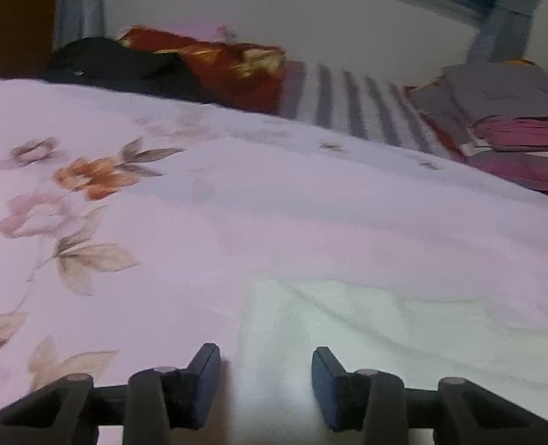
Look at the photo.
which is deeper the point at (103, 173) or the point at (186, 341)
the point at (103, 173)
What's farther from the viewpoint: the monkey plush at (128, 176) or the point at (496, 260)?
no monkey plush visible
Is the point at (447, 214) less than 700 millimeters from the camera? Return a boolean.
true
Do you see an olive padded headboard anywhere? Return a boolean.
false
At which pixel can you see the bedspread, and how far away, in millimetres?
(7, 195), 218 millimeters
